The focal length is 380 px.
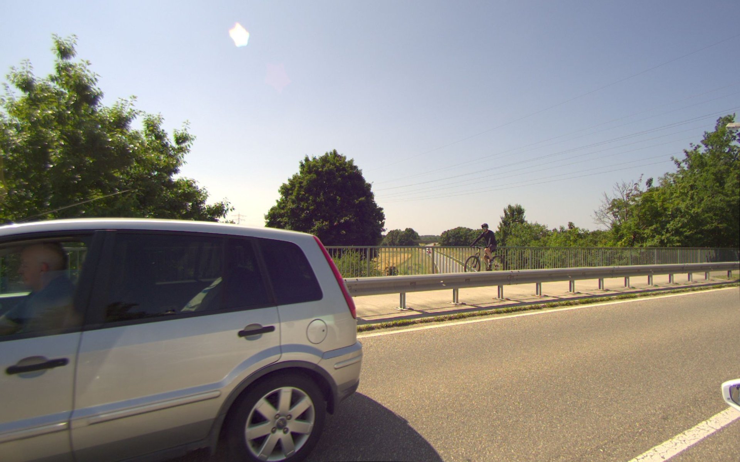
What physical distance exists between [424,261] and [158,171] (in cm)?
1228

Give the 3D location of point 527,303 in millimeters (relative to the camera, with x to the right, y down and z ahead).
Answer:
(3157, 1372, 7758)

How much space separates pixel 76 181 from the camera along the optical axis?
9.66m

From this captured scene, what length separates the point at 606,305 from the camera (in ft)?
26.2

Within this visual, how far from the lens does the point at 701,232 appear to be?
25.9 m

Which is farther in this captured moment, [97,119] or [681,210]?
[681,210]

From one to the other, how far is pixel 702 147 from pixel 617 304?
31107mm

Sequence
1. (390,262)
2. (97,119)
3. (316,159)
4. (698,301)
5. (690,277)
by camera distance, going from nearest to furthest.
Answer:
(390,262), (698,301), (97,119), (690,277), (316,159)

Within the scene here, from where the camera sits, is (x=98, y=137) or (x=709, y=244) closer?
(x=98, y=137)

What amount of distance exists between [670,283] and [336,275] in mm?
12483

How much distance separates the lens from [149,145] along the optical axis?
1208cm

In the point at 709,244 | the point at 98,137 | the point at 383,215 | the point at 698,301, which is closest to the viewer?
the point at 698,301

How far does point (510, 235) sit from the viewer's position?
56155mm

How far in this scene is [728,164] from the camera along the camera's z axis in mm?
26921

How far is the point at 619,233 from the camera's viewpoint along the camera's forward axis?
27.3m

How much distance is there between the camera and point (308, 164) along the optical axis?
131 ft

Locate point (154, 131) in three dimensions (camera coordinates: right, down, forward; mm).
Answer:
(-8000, -3629, 13917)

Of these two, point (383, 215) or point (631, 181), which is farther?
point (383, 215)

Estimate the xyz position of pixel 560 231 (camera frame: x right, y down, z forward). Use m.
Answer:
(19.55, -0.25, 39.41)

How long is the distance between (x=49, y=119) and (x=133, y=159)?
141 inches

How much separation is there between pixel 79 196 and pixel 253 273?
10366 millimetres

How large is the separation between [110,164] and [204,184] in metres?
5.51

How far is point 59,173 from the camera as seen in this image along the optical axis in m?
9.04
